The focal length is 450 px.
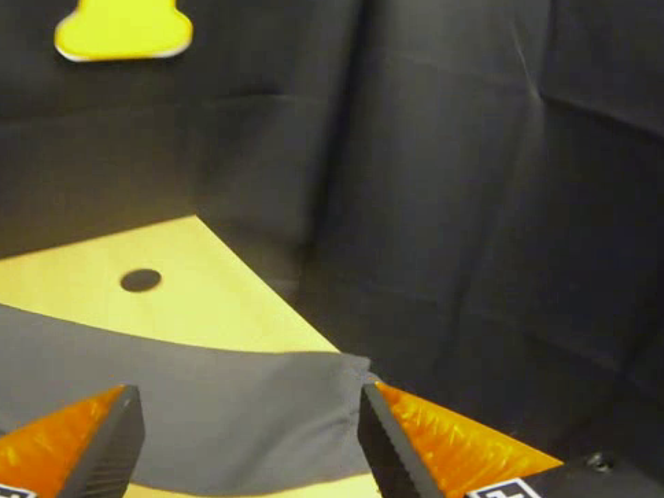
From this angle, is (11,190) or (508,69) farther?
(508,69)

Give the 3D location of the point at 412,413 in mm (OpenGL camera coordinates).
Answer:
(27, -57, -126)

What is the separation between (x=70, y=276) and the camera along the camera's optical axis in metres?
0.461

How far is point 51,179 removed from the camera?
1.421 feet

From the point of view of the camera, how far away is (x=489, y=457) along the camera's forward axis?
0.323 ft

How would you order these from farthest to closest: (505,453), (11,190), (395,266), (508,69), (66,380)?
(395,266)
(508,69)
(11,190)
(66,380)
(505,453)

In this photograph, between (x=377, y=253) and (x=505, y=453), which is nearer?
(x=505, y=453)

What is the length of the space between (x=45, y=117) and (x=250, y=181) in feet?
1.089

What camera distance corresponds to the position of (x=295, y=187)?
2.302 ft

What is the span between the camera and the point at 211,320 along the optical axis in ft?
1.468

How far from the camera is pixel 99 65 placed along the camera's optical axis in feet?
1.288

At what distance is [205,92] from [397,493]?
0.547 m

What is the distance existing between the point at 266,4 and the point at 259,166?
0.275 metres

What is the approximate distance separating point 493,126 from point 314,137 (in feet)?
0.907

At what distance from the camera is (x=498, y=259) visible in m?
0.600

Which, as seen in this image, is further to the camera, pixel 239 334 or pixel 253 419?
pixel 239 334

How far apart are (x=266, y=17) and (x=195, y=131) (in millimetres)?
207

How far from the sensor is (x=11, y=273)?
435mm

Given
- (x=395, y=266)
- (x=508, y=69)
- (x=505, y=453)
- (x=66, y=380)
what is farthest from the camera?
(x=395, y=266)

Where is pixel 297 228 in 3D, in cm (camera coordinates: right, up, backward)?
(-5.9, 4.0, -75.1)

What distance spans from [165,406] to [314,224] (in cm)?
48.5

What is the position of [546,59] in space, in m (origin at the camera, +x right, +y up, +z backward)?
(0.311, 0.276, -0.503)

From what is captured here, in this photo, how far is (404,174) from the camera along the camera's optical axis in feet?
2.090
